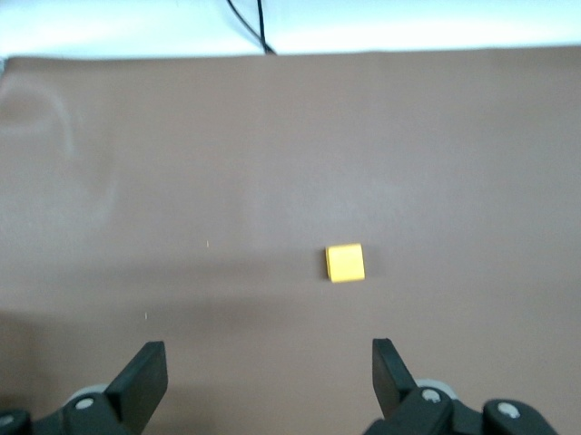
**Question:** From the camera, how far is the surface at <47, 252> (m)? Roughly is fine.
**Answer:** ~0.57 meters

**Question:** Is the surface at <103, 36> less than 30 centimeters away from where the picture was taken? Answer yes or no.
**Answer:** no

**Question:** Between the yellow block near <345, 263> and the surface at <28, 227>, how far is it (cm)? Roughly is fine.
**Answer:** ~52 centimeters

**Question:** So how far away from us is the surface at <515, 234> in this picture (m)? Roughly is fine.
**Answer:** ~0.57 meters

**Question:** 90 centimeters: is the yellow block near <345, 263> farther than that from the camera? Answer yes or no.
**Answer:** no

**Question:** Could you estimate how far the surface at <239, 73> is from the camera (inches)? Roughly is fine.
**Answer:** ~23 inches

